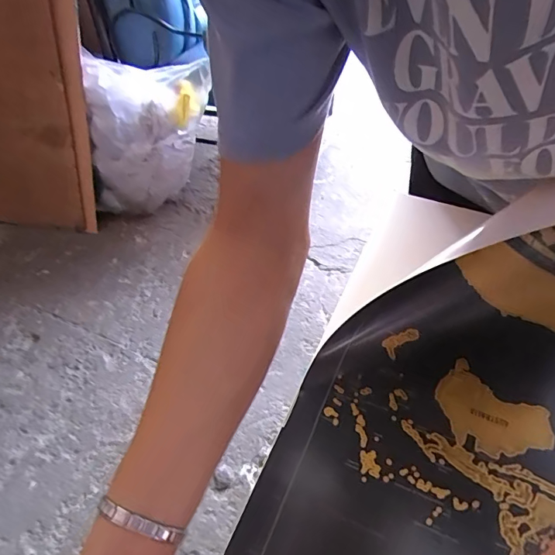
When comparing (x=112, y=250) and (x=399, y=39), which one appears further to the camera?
(x=112, y=250)

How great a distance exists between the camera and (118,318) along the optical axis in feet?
4.482

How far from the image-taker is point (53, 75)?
1424 mm

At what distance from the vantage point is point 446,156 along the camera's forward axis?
12.83 inches

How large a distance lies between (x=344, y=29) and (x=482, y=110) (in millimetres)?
97

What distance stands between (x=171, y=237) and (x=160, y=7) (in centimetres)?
83.4

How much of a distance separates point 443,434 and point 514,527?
7.3 centimetres

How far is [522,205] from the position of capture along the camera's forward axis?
360 mm

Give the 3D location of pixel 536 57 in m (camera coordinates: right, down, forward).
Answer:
(0.133, -0.113, 0.225)

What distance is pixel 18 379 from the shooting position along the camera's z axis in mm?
1243

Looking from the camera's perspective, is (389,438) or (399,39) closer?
(399,39)

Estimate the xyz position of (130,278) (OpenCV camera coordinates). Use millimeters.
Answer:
(-505, 4, 1498)

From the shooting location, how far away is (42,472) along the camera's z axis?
3.446 ft

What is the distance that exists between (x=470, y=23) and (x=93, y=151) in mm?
1554

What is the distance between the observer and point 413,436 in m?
0.344

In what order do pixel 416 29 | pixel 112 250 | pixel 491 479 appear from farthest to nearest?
pixel 112 250
pixel 491 479
pixel 416 29

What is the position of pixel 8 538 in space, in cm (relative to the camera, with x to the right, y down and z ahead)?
(-59.2, 57.5, 96.2)

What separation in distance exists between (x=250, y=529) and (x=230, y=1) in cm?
33.8

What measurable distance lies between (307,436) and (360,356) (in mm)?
86

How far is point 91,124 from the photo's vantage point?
1.492 metres

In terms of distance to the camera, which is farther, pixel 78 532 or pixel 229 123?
pixel 78 532

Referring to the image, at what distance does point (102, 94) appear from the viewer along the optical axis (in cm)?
146.2

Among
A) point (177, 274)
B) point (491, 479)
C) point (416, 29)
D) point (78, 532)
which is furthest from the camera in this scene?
point (177, 274)
